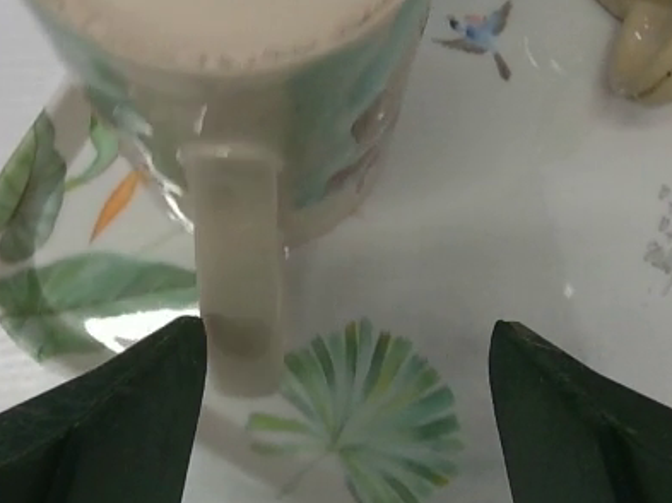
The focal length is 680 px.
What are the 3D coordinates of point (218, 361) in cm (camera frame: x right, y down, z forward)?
(-2.9, 2.7, 16.7)

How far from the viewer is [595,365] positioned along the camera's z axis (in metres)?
0.24

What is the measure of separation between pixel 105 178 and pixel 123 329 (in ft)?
0.17

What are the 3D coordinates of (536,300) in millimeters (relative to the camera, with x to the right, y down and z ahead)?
(72, 17, 239)

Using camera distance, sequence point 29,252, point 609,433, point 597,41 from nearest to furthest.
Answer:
point 609,433
point 29,252
point 597,41

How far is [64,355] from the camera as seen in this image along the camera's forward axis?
8.71 inches

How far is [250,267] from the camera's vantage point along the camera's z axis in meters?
0.15

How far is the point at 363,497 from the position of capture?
0.747ft

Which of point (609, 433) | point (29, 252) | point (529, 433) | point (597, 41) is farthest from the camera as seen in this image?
point (597, 41)

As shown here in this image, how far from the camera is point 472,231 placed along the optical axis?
0.24 m

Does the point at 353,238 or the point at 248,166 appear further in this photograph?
the point at 353,238

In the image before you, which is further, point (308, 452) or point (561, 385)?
point (308, 452)

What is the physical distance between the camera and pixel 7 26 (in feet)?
0.77

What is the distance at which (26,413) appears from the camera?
0.09 metres

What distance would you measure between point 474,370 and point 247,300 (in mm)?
111

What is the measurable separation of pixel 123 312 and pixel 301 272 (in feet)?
0.20

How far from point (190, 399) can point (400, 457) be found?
0.368ft

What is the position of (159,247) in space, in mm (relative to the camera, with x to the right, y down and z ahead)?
(-59, -1, 229)

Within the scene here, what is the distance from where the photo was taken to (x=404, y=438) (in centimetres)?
23.0

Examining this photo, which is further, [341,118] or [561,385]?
[341,118]

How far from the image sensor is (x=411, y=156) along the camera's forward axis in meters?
0.24

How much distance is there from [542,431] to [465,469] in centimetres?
13.1

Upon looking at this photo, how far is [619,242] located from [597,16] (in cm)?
8.7
